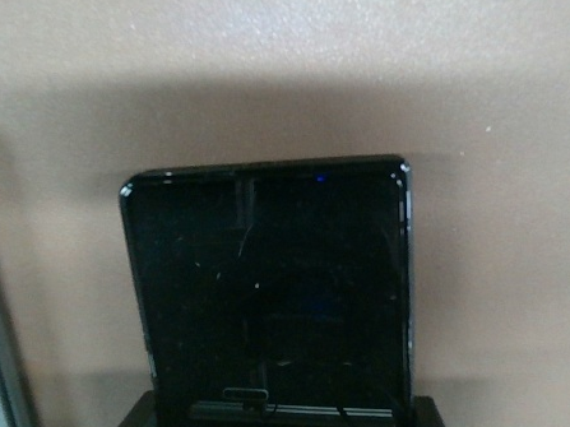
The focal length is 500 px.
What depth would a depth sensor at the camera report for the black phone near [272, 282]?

I'd say 122 mm.

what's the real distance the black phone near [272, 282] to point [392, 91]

Roughly 56 mm.

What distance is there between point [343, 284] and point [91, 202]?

It comes to 71 mm.

